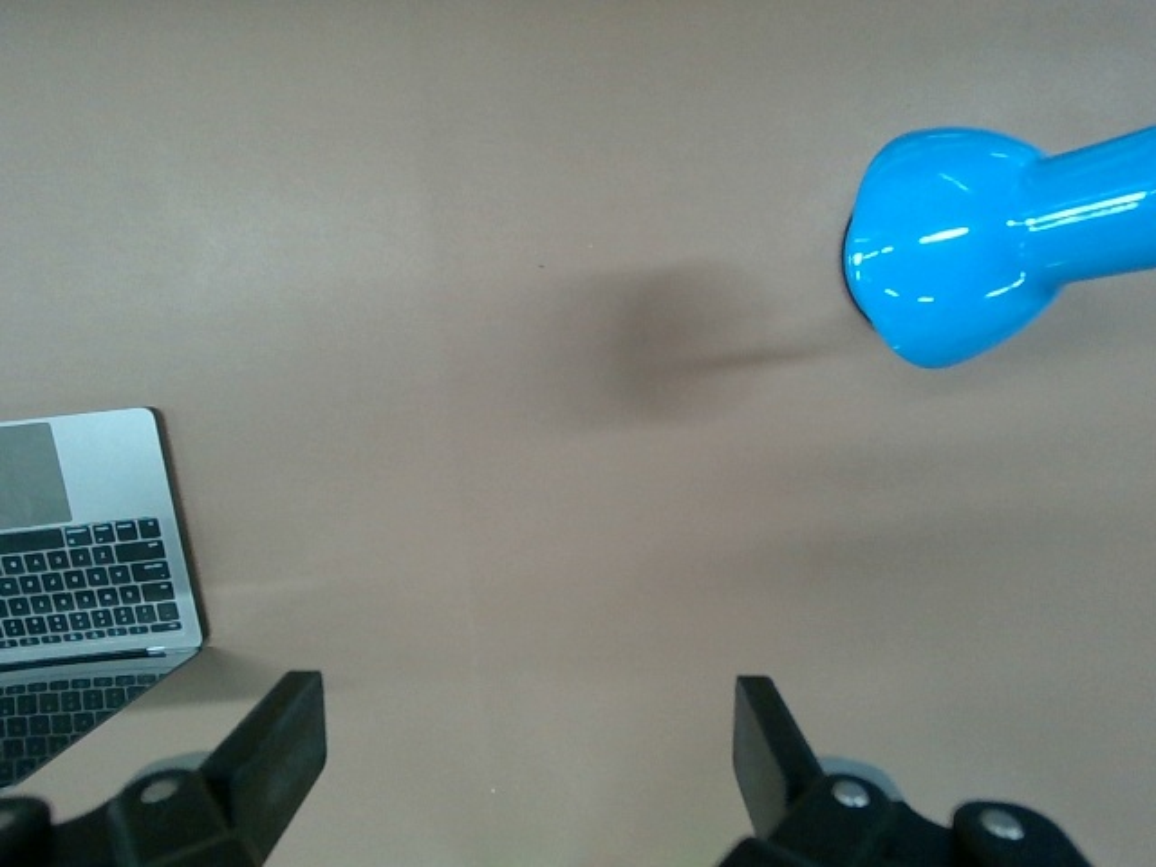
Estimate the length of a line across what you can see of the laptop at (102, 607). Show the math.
True size ≈ 23.9 cm
Edge pixels: (102, 412), (102, 721)
Apparent size = 721 - 412 = 309 px
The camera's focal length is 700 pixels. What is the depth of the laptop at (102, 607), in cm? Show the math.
Distance = focal length × true size / apparent size = 700 × 23.9 / 309 = 54.1 cm
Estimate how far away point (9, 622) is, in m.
0.591
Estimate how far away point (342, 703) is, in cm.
61.7
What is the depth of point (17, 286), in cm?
55.5
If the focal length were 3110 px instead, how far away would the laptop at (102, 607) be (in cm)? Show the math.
Distance = focal length × true size / apparent size = 3110 × 23.9 / 309 = 240.5 cm
